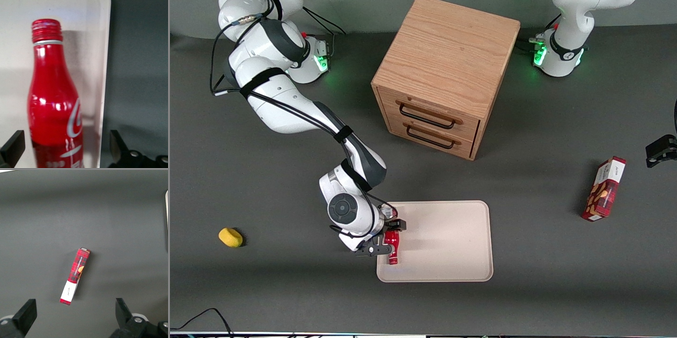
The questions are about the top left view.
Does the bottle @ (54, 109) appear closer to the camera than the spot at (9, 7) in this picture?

Yes.

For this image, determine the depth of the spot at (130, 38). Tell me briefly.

The estimated depth of the spot at (130, 38) from the camera is 16.4 centimeters.

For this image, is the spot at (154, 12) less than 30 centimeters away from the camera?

Yes.

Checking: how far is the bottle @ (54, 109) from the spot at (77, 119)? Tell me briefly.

The Euclidean distance from the bottle @ (54, 109) to the spot at (77, 119) measures 2.5 centimeters.

